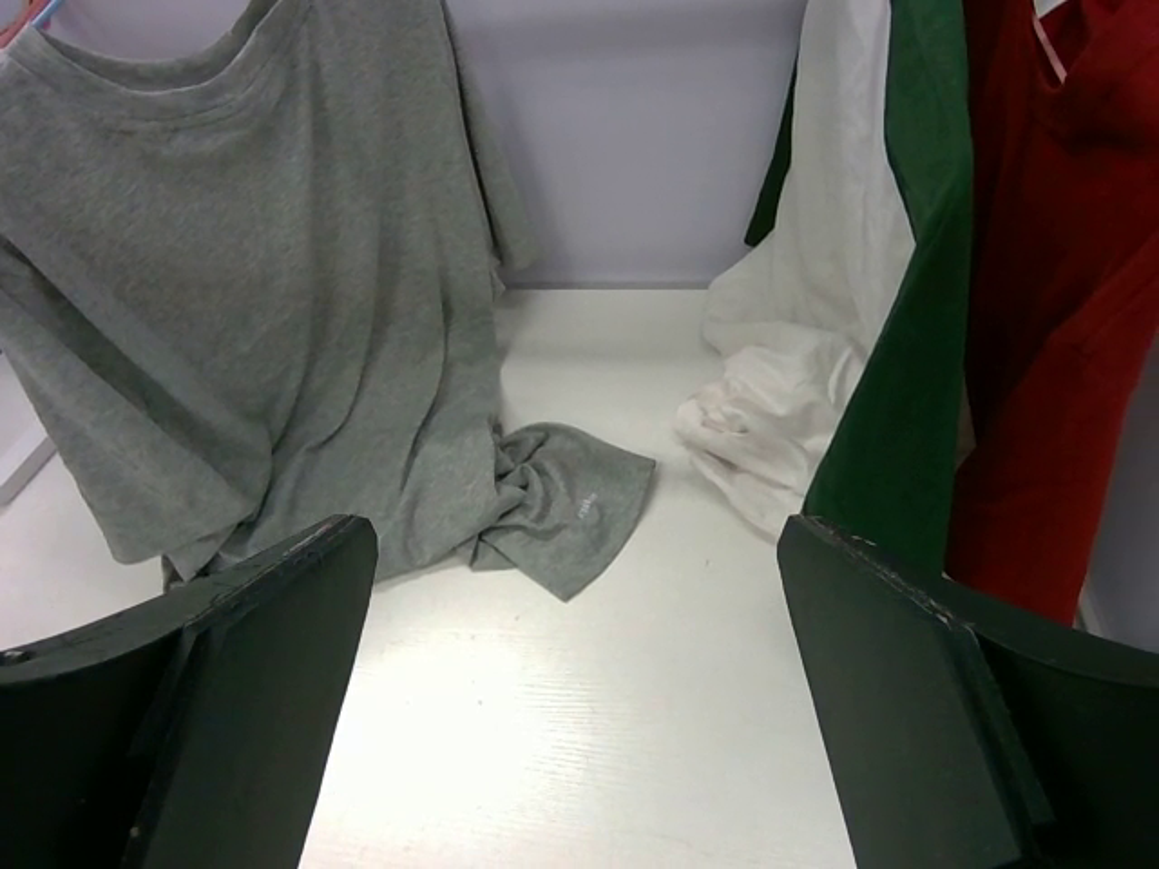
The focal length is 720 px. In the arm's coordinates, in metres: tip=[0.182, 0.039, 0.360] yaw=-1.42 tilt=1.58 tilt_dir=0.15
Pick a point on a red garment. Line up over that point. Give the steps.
Red garment: at (1069, 272)
Going straight down, the gripper lands: below the picture
Offset right in the picture ≈ 0.234 m
Offset up in the picture ≈ 0.214 m
Picture right, in the arm's axes = (cos(yaw), sin(yaw)) = (cos(-1.42), sin(-1.42)) = (0.150, -0.989)
Picture up, in the arm's axes = (-sin(yaw), cos(yaw)) = (0.989, 0.150)
Move = offset right × picture right + offset up × picture up = 0.234 × (0.150, -0.989) + 0.214 × (0.989, 0.150) = (0.247, -0.199) m
New position = tip + move = (0.182, 0.039) + (0.247, -0.199) = (0.429, -0.160) m
Distance to move = √(0.247² + (-0.199)²) = 0.317 m
Already lined up (within 0.02 m)? 0.317 ≥ 0.02, so no
